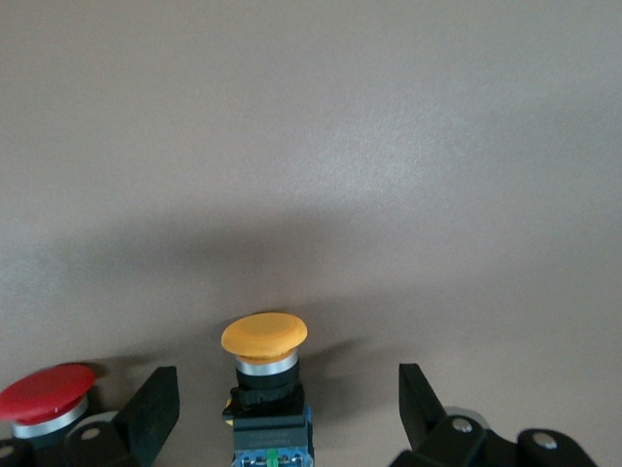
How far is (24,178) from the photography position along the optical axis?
0.183 meters

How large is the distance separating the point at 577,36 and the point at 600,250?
0.350 feet

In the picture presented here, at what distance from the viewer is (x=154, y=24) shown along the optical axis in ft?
0.582

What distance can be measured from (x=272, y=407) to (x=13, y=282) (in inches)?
5.67

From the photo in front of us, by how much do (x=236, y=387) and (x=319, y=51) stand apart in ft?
0.551

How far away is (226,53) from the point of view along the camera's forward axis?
0.179m

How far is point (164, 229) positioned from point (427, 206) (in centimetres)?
13.1

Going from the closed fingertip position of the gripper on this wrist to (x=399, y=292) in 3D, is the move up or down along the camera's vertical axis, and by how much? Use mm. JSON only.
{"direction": "up", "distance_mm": 31}

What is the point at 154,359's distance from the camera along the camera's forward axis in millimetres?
192

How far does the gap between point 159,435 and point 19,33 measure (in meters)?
0.191

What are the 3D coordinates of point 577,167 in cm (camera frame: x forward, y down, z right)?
(18.7, -3.4, 13.3)

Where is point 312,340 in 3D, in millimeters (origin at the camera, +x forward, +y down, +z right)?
(193, 54, 0)

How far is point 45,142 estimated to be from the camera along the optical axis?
7.15 inches

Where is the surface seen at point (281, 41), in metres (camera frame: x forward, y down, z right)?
(0.179, -0.093, -0.015)

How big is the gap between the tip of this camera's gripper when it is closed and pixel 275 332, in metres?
0.019

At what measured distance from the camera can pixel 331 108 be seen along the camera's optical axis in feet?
0.599

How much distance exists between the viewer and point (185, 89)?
18.0 centimetres

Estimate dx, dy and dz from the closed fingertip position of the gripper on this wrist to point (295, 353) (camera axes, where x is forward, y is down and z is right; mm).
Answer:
(10, -5, 3)

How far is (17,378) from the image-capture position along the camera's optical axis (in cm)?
19.2

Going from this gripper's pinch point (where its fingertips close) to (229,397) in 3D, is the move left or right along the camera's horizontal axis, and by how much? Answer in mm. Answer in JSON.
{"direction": "left", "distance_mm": 33}

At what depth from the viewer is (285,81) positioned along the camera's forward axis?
18.1 centimetres

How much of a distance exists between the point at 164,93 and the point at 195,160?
3.5 centimetres
